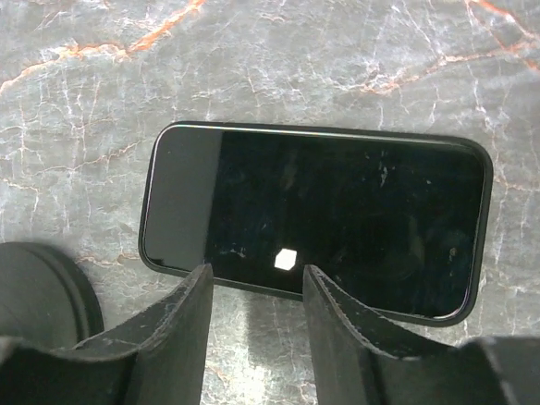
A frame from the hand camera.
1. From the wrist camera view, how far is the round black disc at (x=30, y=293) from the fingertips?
Approximately 128 millimeters.
